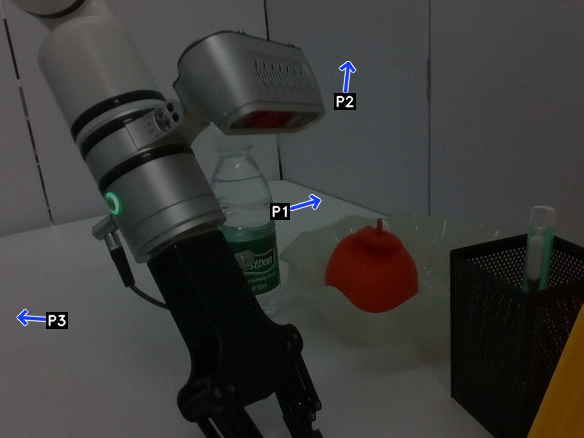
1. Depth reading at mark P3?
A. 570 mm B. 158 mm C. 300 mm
A.
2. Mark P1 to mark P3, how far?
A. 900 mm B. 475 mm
B.
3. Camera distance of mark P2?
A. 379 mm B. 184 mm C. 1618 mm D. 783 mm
D.
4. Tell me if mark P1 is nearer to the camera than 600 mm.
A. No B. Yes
A.
